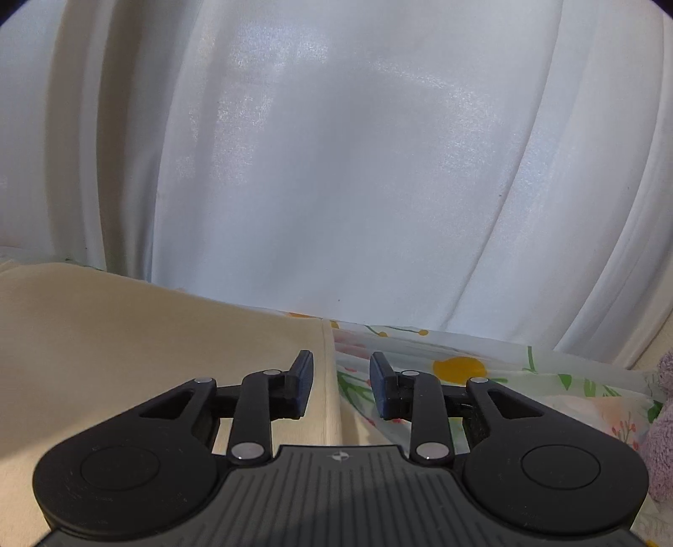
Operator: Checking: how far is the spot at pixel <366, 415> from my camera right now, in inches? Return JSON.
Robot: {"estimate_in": 8.1}
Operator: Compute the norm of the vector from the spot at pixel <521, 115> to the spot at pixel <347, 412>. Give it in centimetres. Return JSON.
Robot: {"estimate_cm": 28.8}
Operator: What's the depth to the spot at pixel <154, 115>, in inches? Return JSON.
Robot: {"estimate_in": 8.6}
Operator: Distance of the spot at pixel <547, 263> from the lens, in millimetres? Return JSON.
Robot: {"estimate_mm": 289}
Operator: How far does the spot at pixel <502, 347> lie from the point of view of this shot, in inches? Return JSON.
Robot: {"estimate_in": 13.2}
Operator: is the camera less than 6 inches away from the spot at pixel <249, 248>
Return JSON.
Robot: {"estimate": false}
